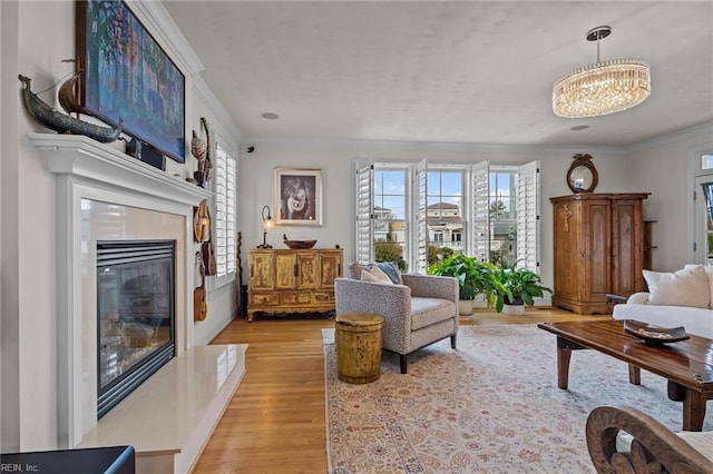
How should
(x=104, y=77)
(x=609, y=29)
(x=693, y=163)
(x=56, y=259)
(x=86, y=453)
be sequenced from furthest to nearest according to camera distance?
1. (x=693, y=163)
2. (x=609, y=29)
3. (x=104, y=77)
4. (x=56, y=259)
5. (x=86, y=453)

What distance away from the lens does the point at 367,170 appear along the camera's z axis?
15.3 feet

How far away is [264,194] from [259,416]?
3.36m

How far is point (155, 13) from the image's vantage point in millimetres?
2066

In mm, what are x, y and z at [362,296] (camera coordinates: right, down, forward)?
(53, 517, 2906)

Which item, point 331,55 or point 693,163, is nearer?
point 331,55

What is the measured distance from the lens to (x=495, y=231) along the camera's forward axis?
5.35m

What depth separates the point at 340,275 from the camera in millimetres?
4449

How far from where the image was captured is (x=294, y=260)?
433 cm

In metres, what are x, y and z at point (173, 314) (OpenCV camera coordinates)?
(-1.33, 0.56, 2.43)

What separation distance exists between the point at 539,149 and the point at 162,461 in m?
5.85

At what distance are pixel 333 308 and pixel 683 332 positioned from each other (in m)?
3.33

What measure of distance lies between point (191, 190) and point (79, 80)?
1025 mm

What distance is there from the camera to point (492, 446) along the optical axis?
1717 millimetres

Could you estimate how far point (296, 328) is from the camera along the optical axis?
3990 mm

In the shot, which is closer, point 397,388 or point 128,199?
point 128,199

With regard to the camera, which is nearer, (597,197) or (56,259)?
(56,259)

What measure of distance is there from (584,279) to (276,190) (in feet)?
14.7

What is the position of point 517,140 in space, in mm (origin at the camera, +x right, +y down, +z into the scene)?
(2399, -1436, 4996)

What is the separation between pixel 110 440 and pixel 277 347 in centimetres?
188

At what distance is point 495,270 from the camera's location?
4.57 meters

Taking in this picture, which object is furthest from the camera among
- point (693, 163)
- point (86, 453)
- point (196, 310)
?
point (693, 163)

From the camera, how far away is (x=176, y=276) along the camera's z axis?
2461mm
